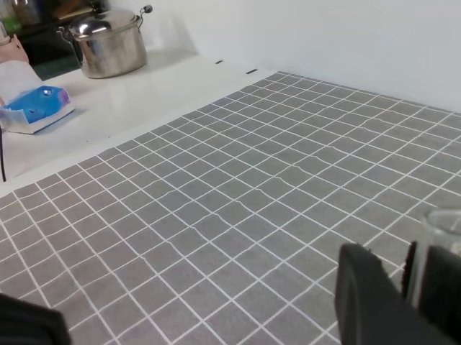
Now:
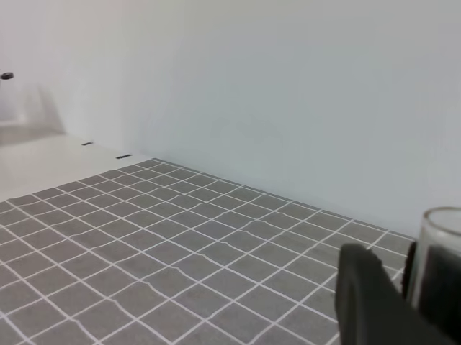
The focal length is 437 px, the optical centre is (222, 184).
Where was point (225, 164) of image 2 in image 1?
[342, 72]
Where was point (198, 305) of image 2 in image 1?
[335, 179]
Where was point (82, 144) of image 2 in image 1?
[215, 63]
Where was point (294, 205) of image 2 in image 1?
[404, 103]
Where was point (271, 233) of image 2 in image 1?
[384, 128]
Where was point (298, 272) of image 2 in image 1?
[406, 155]
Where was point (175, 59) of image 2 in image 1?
out of view
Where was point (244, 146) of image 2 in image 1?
[359, 57]
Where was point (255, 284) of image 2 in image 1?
[374, 164]
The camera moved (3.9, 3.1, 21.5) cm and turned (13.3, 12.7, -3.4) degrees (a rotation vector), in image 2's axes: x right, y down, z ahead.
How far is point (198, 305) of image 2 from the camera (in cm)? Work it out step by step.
In image 1: (335, 179)
Lens distortion: small
With the camera's turn undone = (335, 179) rotated by (-13.3, -12.7, 3.4) degrees = (234, 285)
Shift in x = 234 - 198 = 36 px
Pixels from centre = 234 - 222 = 12 px
Depth = (focal length * move right - pixels from centre * move ahead) / shift = (437 * 3.9 - 12 * 21.5) / 36 = (1704.3 - 258) / 36 = 1446.3 / 36 = 40.2 cm
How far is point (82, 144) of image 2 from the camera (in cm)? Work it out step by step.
In image 1: (215, 63)
Lens distortion: small
With the camera's turn undone = (215, 63) rotated by (-13.3, -12.7, 3.4) degrees = (122, 163)
Shift in x = 122 - 82 = 40 px
Pixels from centre = 122 - 222 = -100 px
Depth = (focal length * move right - pixels from centre * move ahead) / shift = (437 * 3.9 - (-100) * 21.5) / 40 = (1704.3 - (-2150)) / 40 = 3854.3 / 40 = 96.4 cm
